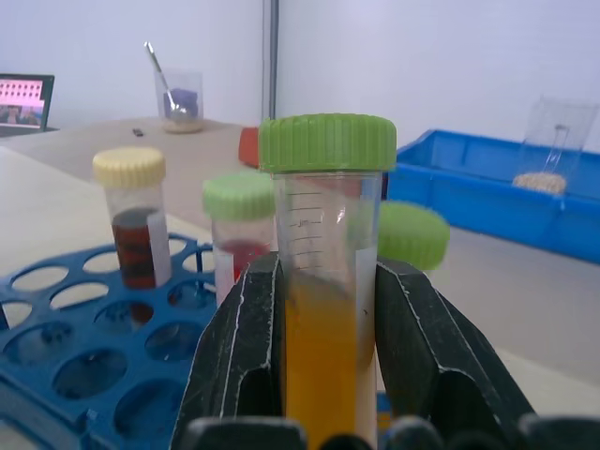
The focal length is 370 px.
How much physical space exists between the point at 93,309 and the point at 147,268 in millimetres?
33

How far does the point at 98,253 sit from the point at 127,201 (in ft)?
0.238

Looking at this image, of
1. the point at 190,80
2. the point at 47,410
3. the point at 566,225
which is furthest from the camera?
the point at 190,80

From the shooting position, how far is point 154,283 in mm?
205

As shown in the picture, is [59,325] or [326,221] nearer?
[326,221]

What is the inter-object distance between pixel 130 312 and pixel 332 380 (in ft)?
0.475

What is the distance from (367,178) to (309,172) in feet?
0.043

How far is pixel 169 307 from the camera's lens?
0.194m

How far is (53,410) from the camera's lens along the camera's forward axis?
0.437ft

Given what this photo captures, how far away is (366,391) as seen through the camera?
0.304 feet

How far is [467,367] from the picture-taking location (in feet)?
0.190

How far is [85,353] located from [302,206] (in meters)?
0.134

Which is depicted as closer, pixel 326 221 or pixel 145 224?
pixel 326 221

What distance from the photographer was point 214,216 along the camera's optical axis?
0.526ft

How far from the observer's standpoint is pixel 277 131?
80 millimetres

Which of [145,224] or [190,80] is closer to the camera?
[145,224]

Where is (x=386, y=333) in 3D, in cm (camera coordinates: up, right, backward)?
(-2.4, 2.0, -8.2)

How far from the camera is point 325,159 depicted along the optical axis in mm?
77

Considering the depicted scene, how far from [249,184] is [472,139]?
48.3 cm

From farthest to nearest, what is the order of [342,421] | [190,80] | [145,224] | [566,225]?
[190,80]
[566,225]
[145,224]
[342,421]

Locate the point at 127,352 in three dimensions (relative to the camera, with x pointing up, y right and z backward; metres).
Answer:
(-0.055, -0.073, -0.159)

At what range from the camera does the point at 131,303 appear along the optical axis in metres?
0.196

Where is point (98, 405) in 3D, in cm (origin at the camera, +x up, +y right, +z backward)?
(-6.6, -7.2, -13.3)
